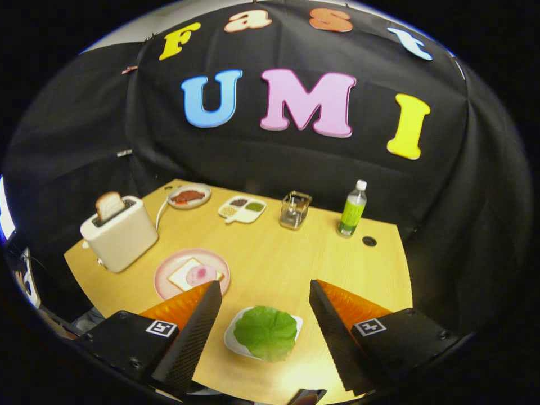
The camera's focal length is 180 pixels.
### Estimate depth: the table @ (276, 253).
About 50.1 centimeters

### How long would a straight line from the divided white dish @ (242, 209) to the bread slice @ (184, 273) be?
About 35.7 centimeters

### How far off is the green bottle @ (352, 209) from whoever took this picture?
About 51.2 centimeters

